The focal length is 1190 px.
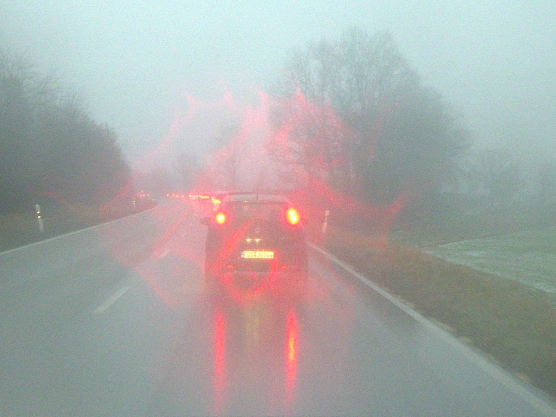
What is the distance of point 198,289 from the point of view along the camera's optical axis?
18212 millimetres

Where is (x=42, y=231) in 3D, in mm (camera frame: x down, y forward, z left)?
(776, 39373, 7810)

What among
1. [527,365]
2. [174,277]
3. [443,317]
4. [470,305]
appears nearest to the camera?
[527,365]

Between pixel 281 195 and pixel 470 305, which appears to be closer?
pixel 470 305

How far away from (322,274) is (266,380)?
5.90ft

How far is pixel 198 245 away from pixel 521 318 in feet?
19.7

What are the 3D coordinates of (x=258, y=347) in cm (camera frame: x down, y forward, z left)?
(210, 1812, 29)

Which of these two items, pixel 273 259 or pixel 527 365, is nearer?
pixel 527 365

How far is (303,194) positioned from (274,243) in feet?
2.87

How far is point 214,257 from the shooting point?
719 inches

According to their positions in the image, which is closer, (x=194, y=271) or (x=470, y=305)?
(x=470, y=305)

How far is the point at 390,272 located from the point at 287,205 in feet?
15.4

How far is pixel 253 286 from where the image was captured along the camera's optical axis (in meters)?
18.2

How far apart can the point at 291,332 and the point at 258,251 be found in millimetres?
1323

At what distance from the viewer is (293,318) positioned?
18112 millimetres

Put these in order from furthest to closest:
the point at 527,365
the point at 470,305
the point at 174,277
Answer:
the point at 174,277 > the point at 470,305 > the point at 527,365

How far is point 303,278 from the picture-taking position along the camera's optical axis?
18.2 metres

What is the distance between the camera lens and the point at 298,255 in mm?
18282

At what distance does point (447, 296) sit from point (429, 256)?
930cm

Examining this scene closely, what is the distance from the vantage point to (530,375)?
32.9 feet

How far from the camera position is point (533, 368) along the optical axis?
10.00 metres

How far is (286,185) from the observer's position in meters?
18.3

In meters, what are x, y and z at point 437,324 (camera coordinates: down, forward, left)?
(1.31, 13.54, -1.81)
